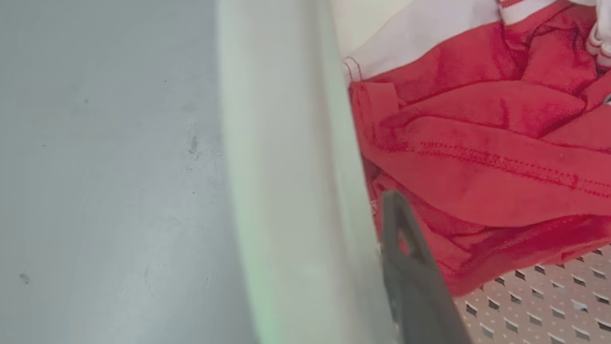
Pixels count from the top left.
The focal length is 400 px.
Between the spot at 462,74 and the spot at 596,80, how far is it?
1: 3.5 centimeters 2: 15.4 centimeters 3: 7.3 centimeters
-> 3
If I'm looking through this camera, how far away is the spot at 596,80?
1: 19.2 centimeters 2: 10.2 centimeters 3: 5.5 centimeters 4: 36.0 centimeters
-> 1
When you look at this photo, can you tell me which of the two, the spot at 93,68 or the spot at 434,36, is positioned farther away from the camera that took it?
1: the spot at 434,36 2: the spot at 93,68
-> 2
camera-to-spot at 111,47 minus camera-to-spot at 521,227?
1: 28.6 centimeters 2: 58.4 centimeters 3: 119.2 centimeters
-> 1
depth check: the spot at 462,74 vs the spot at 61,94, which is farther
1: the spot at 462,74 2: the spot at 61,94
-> 2
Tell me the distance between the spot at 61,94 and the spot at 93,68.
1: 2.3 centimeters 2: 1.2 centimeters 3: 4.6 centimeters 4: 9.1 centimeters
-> 3
